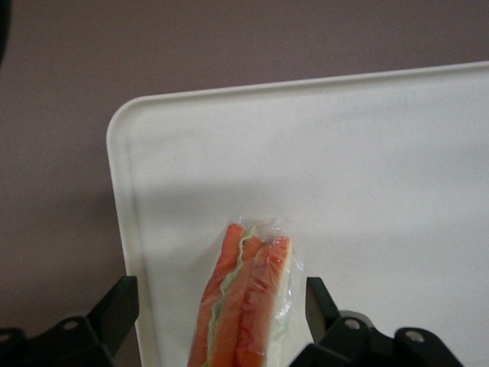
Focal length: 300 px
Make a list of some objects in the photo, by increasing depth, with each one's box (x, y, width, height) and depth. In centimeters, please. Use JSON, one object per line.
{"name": "wrapped sandwich", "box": [187, 224, 105, 143], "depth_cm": 18.6}
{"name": "white tray", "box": [107, 63, 382, 304], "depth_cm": 23.5}

